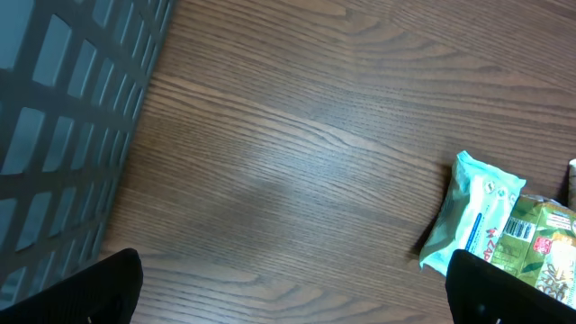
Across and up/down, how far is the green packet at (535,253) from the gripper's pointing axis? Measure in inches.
9.8 right, then 5.4 down
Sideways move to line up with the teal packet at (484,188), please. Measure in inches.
7.5 right
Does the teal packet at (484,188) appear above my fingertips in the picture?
Yes.
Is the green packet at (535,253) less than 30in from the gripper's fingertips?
Yes.
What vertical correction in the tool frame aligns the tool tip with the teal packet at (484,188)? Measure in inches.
2.9 down
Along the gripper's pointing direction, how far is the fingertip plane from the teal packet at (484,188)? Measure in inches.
6.8
